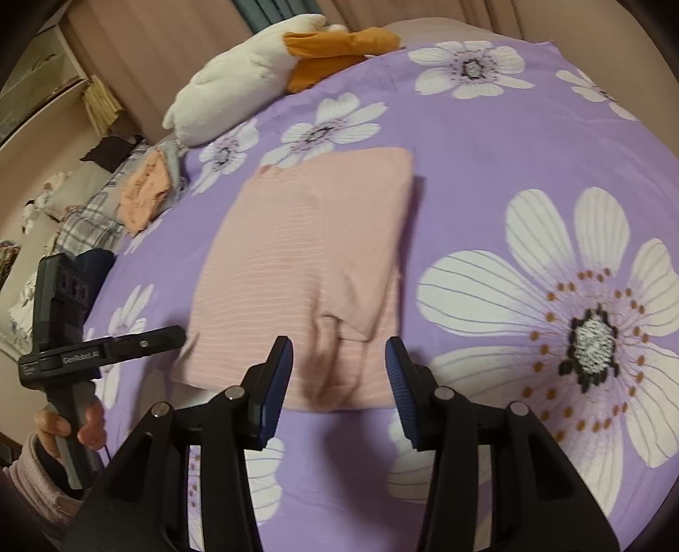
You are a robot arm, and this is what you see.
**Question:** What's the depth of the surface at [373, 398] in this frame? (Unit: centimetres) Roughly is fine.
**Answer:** Around 13 centimetres

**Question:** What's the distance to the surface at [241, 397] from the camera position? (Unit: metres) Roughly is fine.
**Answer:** Around 0.07 metres

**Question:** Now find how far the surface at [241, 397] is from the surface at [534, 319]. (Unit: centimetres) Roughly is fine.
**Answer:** Around 15 centimetres

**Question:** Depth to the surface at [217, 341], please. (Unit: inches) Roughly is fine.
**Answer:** Around 7 inches

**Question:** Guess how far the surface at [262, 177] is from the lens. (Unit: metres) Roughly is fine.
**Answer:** Around 0.28 metres

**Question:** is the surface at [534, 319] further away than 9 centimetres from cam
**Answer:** Yes

